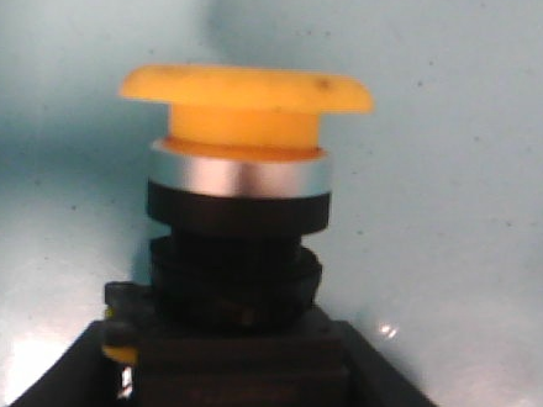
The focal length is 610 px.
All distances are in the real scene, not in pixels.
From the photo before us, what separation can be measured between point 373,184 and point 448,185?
0.017 m

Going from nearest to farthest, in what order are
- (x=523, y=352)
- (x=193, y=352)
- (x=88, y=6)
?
(x=193, y=352) < (x=88, y=6) < (x=523, y=352)

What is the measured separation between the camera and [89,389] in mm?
85

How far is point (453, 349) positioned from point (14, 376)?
0.344 ft

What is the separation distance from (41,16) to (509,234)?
0.376 feet

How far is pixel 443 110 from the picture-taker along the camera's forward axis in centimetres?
13.9

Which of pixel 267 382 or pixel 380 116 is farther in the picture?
pixel 380 116

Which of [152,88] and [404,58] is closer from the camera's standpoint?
[152,88]

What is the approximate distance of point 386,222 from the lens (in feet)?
0.466

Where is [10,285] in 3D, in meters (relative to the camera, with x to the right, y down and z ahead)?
(-0.061, 0.019, 0.137)

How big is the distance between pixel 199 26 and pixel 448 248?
0.075m

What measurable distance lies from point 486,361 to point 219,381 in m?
0.084

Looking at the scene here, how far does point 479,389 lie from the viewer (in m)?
0.150

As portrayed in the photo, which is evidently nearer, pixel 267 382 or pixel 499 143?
pixel 267 382

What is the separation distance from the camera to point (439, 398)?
15.0 centimetres

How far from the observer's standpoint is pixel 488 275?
0.479 feet

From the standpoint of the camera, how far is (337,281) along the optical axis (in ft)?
0.471

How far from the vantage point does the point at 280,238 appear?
9.8cm

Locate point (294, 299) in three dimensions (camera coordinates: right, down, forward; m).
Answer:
(0.004, 0.016, 0.099)

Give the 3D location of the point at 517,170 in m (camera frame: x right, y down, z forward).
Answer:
(0.055, -0.007, 0.142)

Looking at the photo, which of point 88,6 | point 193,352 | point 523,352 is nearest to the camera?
point 193,352

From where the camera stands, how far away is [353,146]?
139 mm
